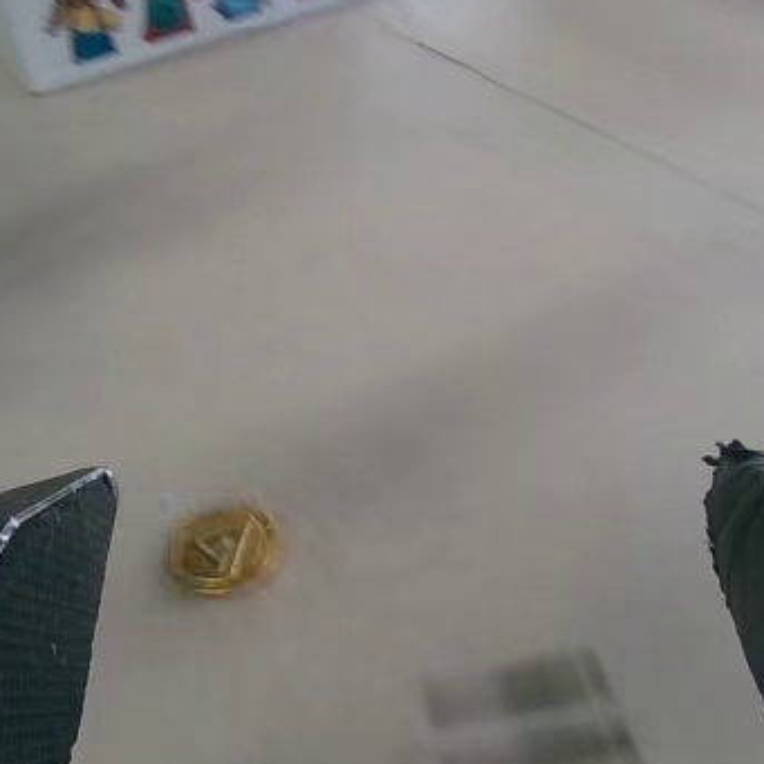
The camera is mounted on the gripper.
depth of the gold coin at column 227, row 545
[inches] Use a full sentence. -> Relative to the camera, the gold coin at column 227, row 545 sits at a depth of 7.8 inches.
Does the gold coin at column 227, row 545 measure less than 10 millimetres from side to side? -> no
